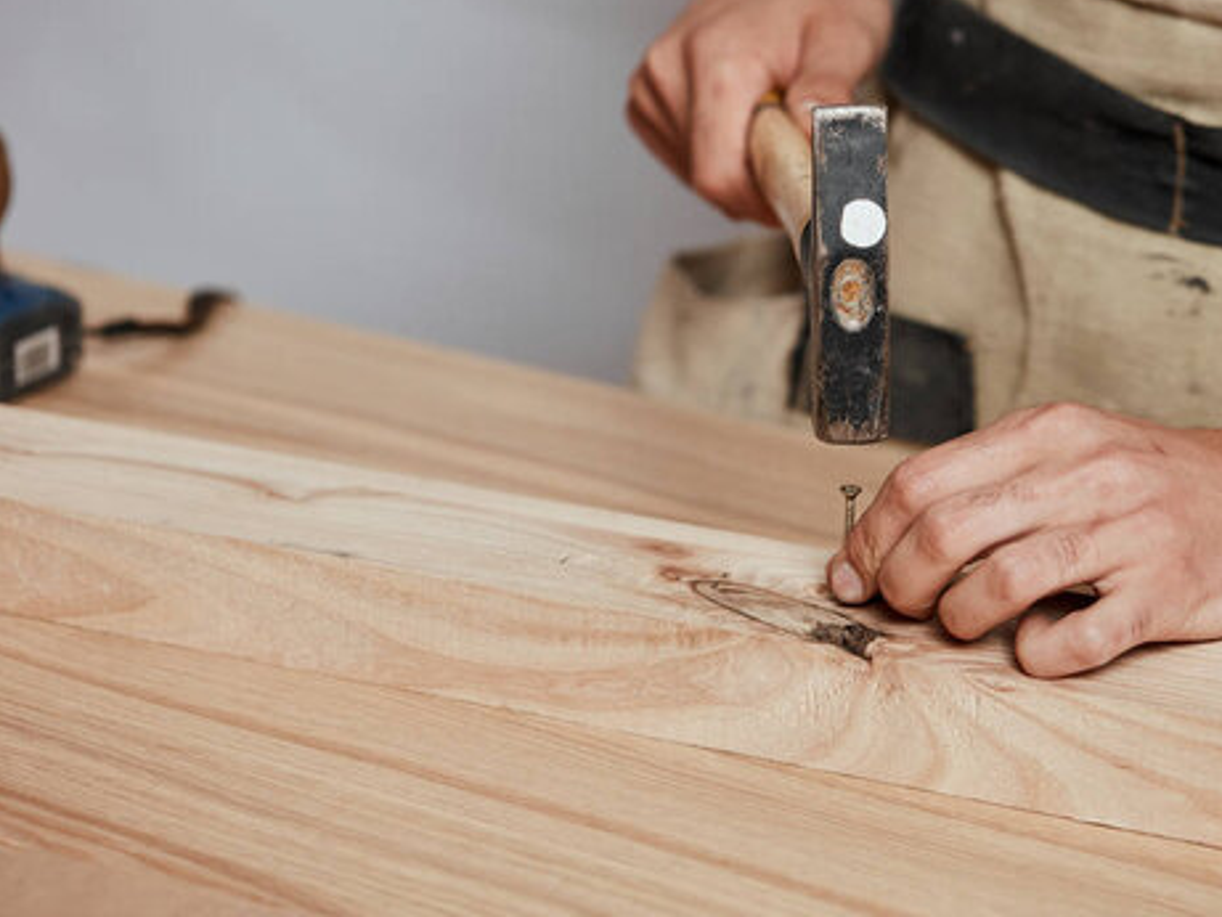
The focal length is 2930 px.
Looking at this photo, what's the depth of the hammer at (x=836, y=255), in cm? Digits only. 95.4
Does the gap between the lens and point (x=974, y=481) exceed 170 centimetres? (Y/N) N
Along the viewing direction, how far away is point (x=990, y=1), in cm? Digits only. 128.9
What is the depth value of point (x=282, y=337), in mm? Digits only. 1362
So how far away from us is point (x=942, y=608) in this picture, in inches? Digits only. 38.6
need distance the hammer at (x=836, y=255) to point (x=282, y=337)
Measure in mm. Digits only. 474
